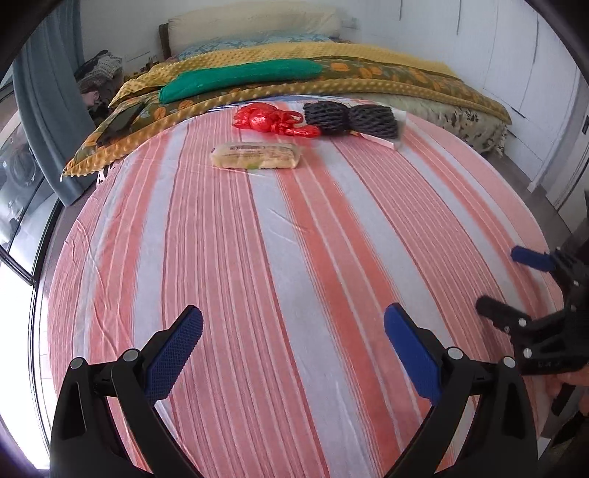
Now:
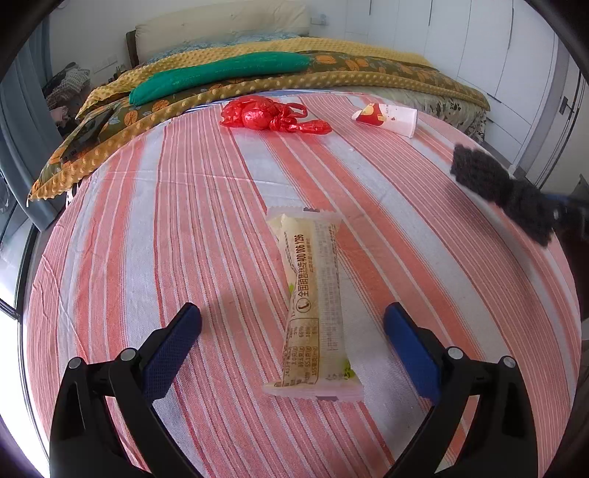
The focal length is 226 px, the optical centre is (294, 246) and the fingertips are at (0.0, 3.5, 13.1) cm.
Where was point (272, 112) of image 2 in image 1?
[273, 118]
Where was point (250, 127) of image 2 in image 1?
[256, 129]
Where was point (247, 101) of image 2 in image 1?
[254, 107]
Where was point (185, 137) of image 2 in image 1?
[203, 134]
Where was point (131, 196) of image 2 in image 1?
[156, 178]
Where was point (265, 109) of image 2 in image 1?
[267, 115]
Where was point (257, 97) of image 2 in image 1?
[263, 104]
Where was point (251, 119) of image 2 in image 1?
[256, 123]
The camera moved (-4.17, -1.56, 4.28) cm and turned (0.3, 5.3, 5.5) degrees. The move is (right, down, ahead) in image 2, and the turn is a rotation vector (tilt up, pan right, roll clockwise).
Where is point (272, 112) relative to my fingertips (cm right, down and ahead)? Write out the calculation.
Same point in image 1: (273, 118)
Lens distortion: large, but it has little effect on this depth
Corrected for the turn = (273, 118) rotated by (-0.3, -5.3, -5.5) degrees = (239, 121)
Shift in x = 239 - 272 = -33 px
Pixels from centre = 239 - 294 = -55 px
Depth = (focal length * move right - pixels from centre * move ahead) / shift = (226 * (-4.17) - (-55) * 4.28) / (-33) = (-942.42 - (-235.4)) / (-33) = -707.02 / (-33) = 21.4 cm
Right of the camera ≈ -2.3 cm
Down from the camera ≈ -14.6 cm
From the fingertips = (right, down, depth) - fingertips = (-2.3, -14.6, 21.4) - (0.0, 3.5, 13.1) = (-2.3, -18.1, 8.3) cm
Would the fingertips close on that exact spot? no
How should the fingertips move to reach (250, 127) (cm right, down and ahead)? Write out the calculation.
Same point in image 1: (256, 129)
Lens distortion: too large to triangulate
Depth by eye ≈ 21.7 cm
Right of the camera ≈ -4.7 cm
Down from the camera ≈ -12.9 cm
From the fingertips = (right, down, depth) - fingertips = (-4.7, -12.9, 21.7) - (0.0, 3.5, 13.1) = (-4.7, -16.4, 8.6) cm
Would the fingertips close on that exact spot? no
